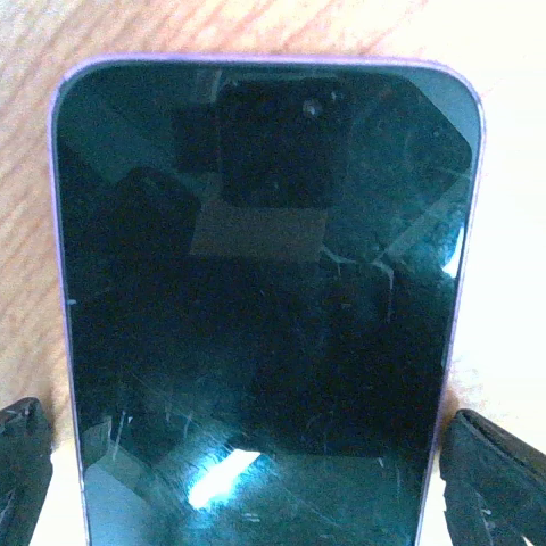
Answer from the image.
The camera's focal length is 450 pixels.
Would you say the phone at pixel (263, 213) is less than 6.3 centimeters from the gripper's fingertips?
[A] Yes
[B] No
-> A
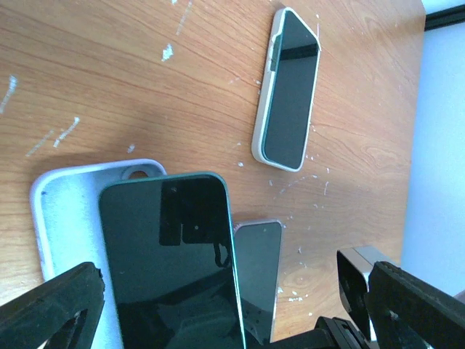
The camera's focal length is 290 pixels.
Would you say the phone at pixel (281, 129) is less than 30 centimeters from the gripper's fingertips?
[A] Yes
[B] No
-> A
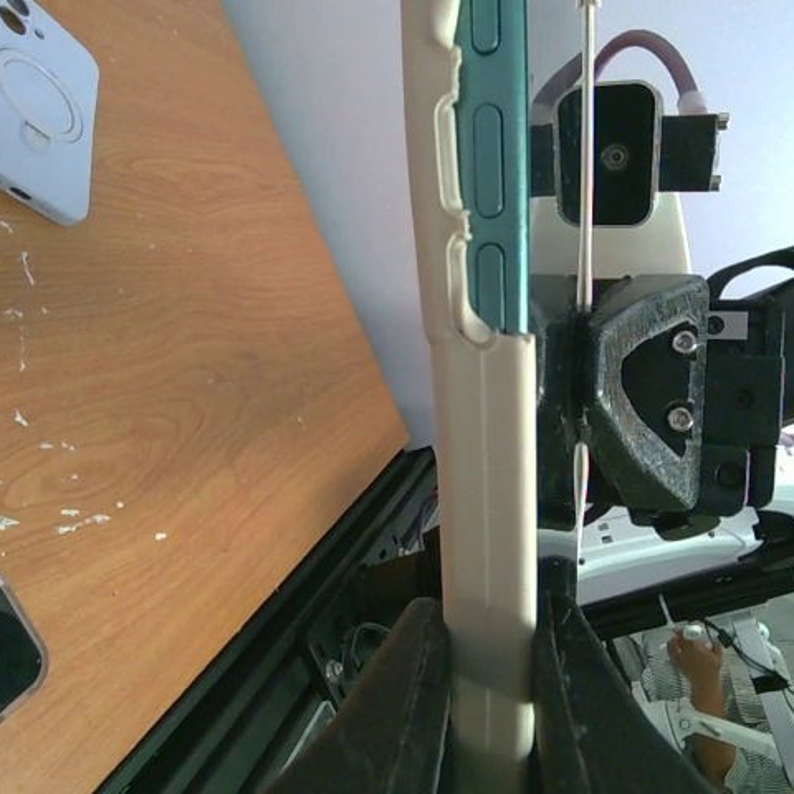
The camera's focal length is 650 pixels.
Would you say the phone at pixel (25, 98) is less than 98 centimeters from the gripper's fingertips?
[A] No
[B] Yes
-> B
